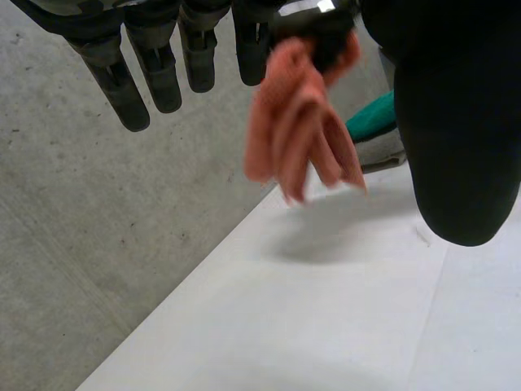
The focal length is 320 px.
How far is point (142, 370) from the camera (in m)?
0.486
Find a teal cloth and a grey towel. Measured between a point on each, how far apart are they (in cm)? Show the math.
Teal cloth: pixel (377, 116), depth ~ 60.0 cm
Grey towel: pixel (383, 152), depth ~ 59.5 cm
Offset in the image plane ~ 7.1 cm
Depth offset = 60.0 - 59.5 = 0.5 cm
Total distance = sqrt(offset in the image plane**2 + depth offset**2) = sqrt(7.1**2 + 0.5**2) = 7.1 cm
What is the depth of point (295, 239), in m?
0.572
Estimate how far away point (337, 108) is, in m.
1.257
